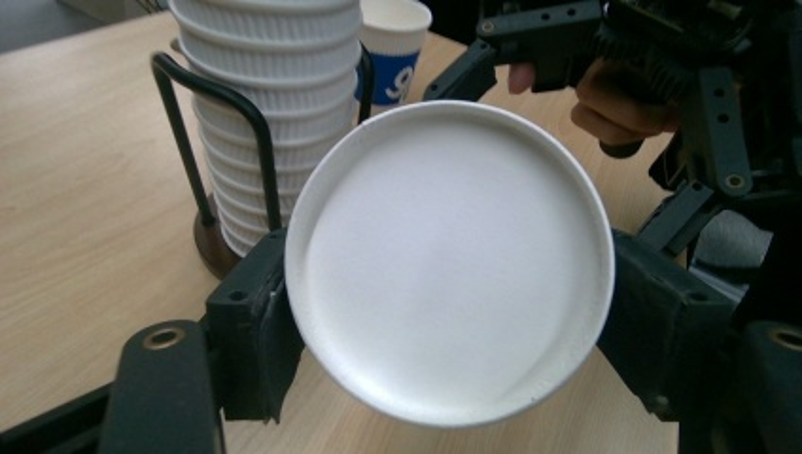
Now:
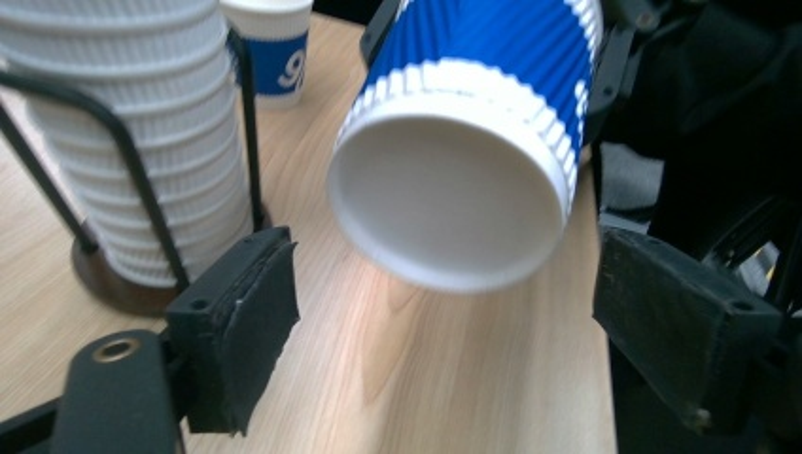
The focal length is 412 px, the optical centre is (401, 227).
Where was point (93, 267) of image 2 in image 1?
[209, 238]
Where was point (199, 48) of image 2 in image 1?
[337, 67]
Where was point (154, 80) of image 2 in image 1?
[297, 91]
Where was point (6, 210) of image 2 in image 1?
[151, 177]
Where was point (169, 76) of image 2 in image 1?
[309, 89]
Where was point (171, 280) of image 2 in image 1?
hidden
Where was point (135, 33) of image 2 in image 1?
[292, 51]
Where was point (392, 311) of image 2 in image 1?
hidden
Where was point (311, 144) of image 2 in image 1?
hidden
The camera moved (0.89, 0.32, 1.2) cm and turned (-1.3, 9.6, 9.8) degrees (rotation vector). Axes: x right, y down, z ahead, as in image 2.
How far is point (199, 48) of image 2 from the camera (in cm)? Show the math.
Match in image 1: (337, 67)
Lens distortion: small
Without the rotation = (337, 67) rotated by (1.3, -9.6, -9.8) degrees = (234, 68)
Disparity in x = 234 - 199 = 35 px
Pixels from centre = 234 - 401 = -167 px
Depth = (focal length · move right - pixels from centre · move ahead) / disparity = (412 · 0.89 - (-167) · 1.2) / 35 = (366.68 - (-200.4)) / 35 = 567.08 / 35 = 16.2 cm
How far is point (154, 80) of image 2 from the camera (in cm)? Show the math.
Match in image 1: (297, 91)
Lens distortion: small
Without the rotation = (297, 91) rotated by (1.3, -9.6, -9.8) degrees = (194, 99)
Disparity in x = 194 - 154 = 40 px
Pixels from centre = 194 - 401 = -207 px
Depth = (focal length · move right - pixels from centre · move ahead) / disparity = (412 · 0.89 - (-207) · 1.2) / 40 = (366.68 - (-248.4)) / 40 = 615.08 / 40 = 15.4 cm
